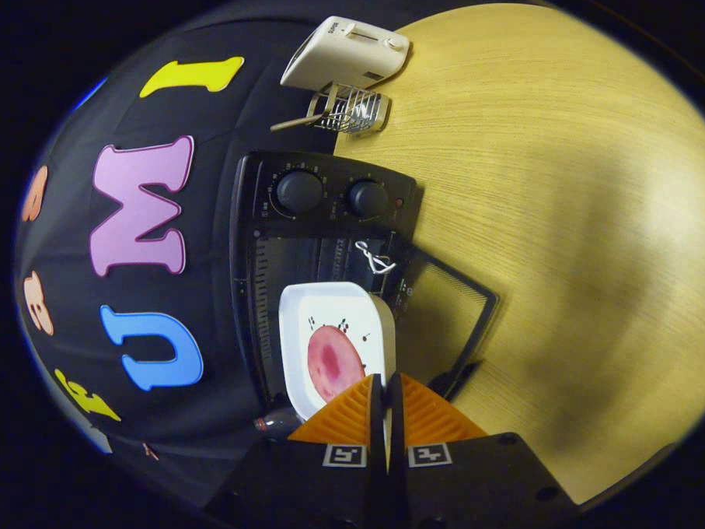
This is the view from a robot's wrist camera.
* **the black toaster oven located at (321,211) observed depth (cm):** 21
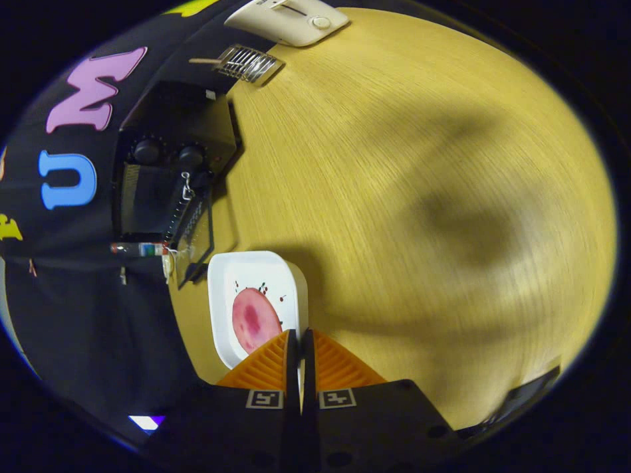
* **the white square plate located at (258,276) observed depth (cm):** 20
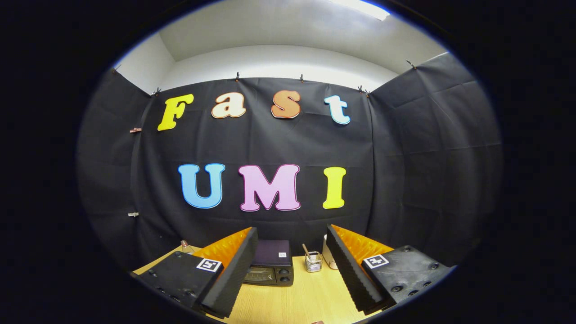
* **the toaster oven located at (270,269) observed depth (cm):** 42
